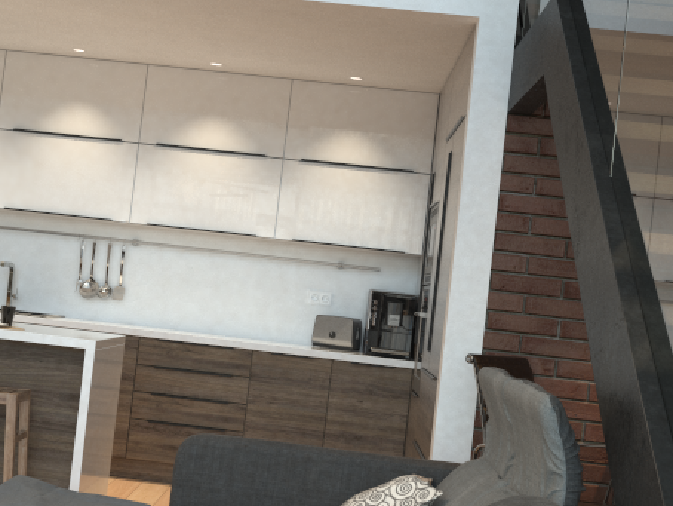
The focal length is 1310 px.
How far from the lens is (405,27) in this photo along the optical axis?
5984 millimetres

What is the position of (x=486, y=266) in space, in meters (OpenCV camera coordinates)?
(0.63, 0.06, 5.59)

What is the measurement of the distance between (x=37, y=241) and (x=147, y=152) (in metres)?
0.94

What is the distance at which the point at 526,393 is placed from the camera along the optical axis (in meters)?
3.21

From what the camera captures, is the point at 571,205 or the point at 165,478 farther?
the point at 165,478

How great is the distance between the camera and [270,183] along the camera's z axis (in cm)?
769

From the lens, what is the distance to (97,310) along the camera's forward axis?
7983 mm

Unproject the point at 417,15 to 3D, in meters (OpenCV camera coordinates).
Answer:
(0.35, -1.03, 5.72)

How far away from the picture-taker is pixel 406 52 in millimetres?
6576

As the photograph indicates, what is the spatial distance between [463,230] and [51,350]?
6.21ft

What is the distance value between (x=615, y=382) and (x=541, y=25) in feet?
7.13

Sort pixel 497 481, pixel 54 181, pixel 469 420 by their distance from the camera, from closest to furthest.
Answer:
pixel 497 481 < pixel 469 420 < pixel 54 181

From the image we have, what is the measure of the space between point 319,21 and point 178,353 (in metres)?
2.27

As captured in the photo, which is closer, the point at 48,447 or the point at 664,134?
the point at 664,134

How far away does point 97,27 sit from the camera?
6722 mm

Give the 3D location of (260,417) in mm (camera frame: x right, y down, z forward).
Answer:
(-430, 923, 7375)

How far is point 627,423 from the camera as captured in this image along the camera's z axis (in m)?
2.81

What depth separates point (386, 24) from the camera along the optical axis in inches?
235

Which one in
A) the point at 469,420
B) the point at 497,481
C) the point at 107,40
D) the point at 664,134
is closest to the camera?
the point at 664,134

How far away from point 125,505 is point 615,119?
6.07ft

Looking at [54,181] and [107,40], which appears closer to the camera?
[107,40]

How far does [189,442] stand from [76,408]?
166 centimetres

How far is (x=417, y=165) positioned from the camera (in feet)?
25.2
